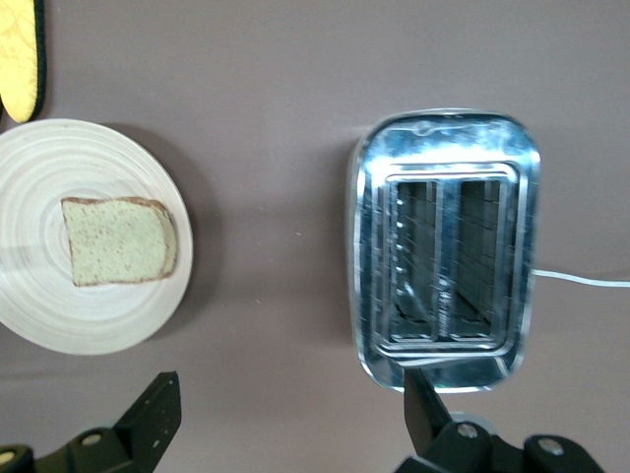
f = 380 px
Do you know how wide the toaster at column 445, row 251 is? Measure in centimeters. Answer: Approximately 15.7 centimeters.
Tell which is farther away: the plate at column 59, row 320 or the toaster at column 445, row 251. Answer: The plate.
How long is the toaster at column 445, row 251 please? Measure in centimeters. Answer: Approximately 24.6 centimeters.
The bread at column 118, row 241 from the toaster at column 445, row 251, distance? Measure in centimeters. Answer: Approximately 39.4 centimeters.
